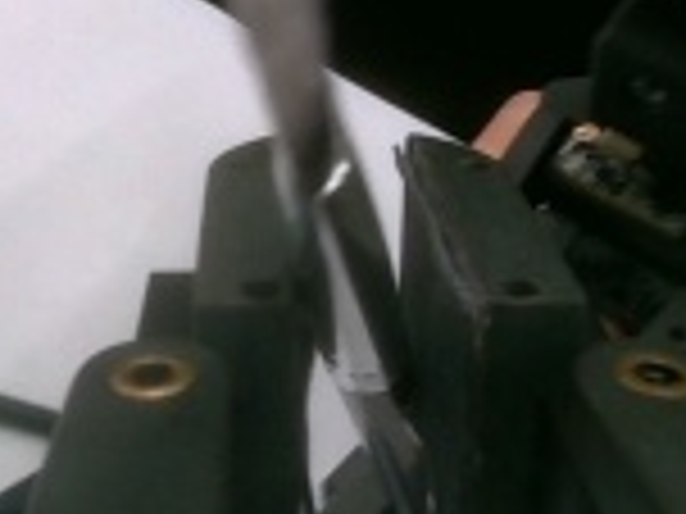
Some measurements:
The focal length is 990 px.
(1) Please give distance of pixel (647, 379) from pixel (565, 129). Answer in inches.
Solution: approx 6.0 in
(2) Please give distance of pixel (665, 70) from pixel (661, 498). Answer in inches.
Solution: approx 5.2 in
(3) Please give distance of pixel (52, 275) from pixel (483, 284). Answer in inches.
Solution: approx 10.4 in
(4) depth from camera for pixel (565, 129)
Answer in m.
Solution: About 0.217 m from the camera.
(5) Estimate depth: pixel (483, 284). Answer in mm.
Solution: It's about 78 mm away.
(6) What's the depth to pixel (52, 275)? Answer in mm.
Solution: I'd estimate 318 mm.
